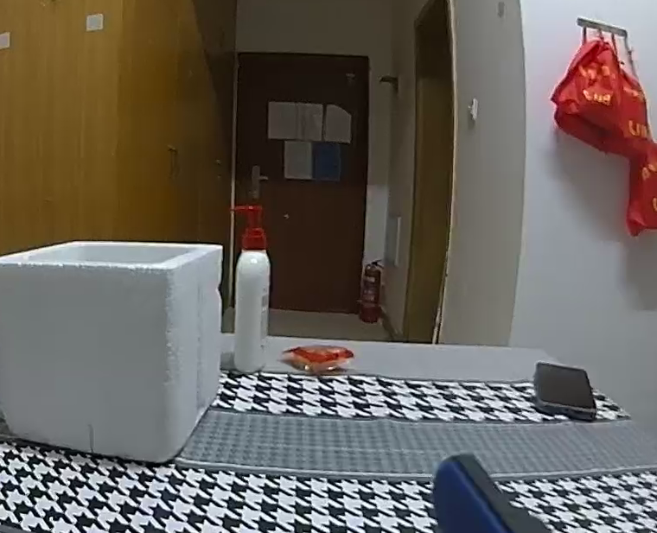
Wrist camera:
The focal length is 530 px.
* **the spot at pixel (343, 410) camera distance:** 54 centimetres
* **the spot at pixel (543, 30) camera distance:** 145 centimetres
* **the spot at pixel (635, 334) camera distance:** 158 centimetres
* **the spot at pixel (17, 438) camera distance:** 39 centimetres
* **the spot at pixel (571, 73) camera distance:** 141 centimetres
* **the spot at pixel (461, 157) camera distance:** 221 centimetres
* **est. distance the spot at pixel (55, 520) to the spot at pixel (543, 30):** 171 centimetres
